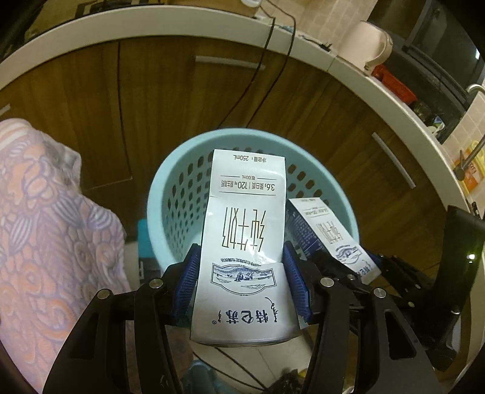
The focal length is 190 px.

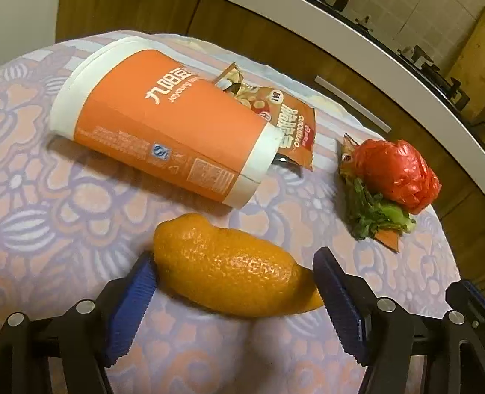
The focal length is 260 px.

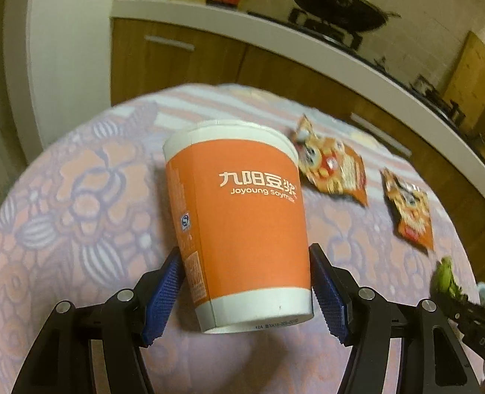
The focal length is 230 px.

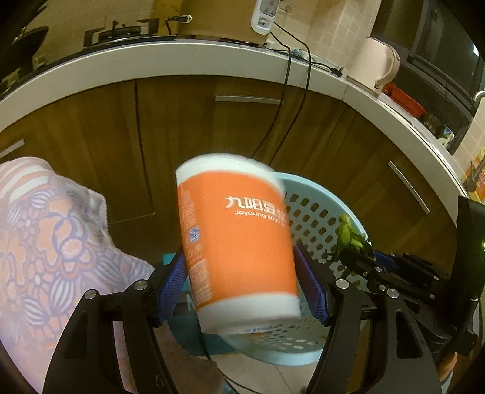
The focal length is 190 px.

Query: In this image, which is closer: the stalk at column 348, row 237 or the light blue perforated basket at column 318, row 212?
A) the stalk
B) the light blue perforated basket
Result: A
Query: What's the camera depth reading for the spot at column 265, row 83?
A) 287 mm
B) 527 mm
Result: A
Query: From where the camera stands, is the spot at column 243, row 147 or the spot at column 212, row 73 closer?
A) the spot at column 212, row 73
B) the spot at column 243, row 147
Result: A
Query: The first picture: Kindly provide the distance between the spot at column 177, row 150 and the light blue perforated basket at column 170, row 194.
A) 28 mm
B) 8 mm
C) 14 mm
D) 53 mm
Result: D
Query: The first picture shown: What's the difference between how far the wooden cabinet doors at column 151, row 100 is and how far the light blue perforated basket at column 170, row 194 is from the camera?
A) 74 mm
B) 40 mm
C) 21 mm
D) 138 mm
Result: A
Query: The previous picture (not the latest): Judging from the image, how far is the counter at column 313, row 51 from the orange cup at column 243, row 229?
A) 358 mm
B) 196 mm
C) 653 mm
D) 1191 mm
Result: A
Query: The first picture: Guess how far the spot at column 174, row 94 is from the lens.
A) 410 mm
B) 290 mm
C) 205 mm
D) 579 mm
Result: B
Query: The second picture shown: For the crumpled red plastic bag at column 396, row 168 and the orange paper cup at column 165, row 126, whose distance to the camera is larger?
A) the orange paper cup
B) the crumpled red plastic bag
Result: B
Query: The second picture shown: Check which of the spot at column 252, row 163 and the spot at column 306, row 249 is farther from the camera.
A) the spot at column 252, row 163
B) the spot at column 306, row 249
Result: B
